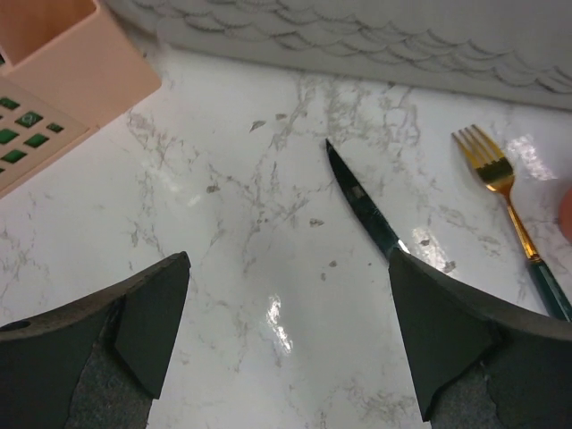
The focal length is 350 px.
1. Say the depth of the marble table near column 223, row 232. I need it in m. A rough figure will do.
I'd say 0.27 m.
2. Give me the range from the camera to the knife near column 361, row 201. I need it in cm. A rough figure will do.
26 cm.
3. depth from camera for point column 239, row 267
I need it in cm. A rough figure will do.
Approximately 27 cm.
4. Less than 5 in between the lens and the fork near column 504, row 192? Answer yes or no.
No
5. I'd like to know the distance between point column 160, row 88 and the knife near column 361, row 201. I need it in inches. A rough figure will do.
Estimated: 7 in.
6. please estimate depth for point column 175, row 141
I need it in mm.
284 mm, roughly.
